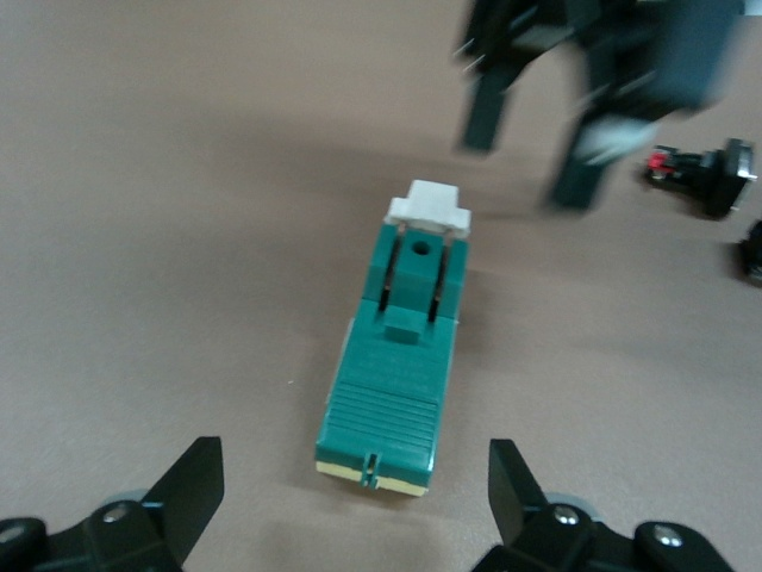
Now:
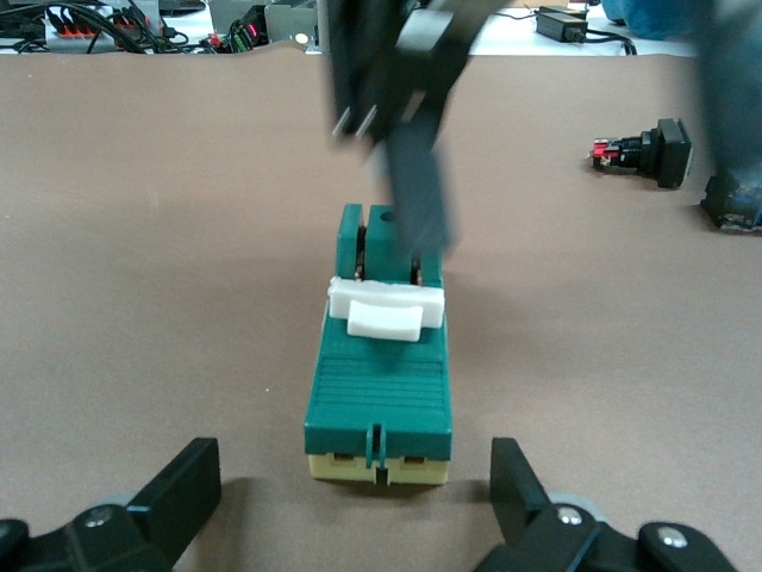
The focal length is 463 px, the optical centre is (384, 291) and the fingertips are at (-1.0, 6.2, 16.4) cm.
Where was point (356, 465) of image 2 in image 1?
[355, 472]
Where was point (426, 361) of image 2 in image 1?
[424, 401]
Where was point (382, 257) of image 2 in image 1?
[407, 286]
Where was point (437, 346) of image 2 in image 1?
[436, 387]
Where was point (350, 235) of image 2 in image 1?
[381, 264]
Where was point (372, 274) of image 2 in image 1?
[395, 299]
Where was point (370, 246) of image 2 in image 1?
[397, 275]
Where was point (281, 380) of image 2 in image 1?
[305, 374]
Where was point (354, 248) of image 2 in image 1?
[382, 276]
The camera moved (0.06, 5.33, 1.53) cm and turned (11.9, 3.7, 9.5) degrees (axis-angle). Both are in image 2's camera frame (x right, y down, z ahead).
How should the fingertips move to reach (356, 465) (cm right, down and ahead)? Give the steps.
Same point in image 1: (355, 472)
Lens distortion: small
Without the rotation = (355, 472) rotated by (-11.9, -3.7, -9.5) degrees = (362, 601)
Shift in y = 601 - 465 = 136 px
Pixels from centre = 601 - 291 = 310 px
Depth = (focal length * move down - pixels from centre * move ahead) / shift = (463 * 5.33 - 310 * 1.53) / 136 = (2467.79 - 474.3) / 136 = 1993.49 / 136 = 14.7 cm
Right of the camera = (x - centre x) * depth / focal length = (356 - 384) * 14.7 / 463 = -0.9 cm
Down from the camera = (y - centre y) * depth / focal length = (465 - 291) * 14.7 / 463 = 5.5 cm
From the fingertips = (right, down, depth) - fingertips = (-0.9, 5.5, 14.7) - (-1.0, 6.2, 16.4) = (0.1, -0.7, -1.7) cm
Between the fingers? yes
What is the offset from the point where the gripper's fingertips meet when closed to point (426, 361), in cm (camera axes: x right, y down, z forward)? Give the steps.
Same point in image 1: (424, 401)
Lens distortion: small
Without the rotation = (424, 401) rotated by (-11.9, -3.7, -9.5) degrees = (423, 502)
Shift in y = 502 - 361 = 141 px
Pixels from centre = 502 - 291 = 211 px
Depth = (focal length * move down - pixels from centre * move ahead) / shift = (463 * 5.33 - 211 * 1.53) / 141 = (2467.79 - 322.83) / 141 = 2144.96 / 141 = 15.2 cm
Right of the camera = (x - centre x) * depth / focal length = (426 - 384) * 15.2 / 463 = 1.4 cm
Down from the camera = (y - centre y) * depth / focal length = (361 - 291) * 15.2 / 463 = 2.3 cm
From the fingertips = (right, down, depth) - fingertips = (1.4, 2.3, 15.2) - (-1.0, 6.2, 16.4) = (2.4, -3.9, -1.2) cm
Between the fingers? no
